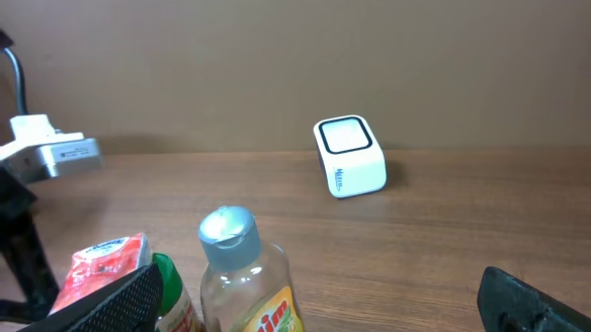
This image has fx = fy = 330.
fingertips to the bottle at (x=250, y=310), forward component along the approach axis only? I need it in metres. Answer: 0.062 m
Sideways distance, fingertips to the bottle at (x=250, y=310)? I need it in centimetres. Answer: left 4.0 cm
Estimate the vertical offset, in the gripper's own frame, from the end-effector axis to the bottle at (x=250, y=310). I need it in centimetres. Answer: down 8.3 cm
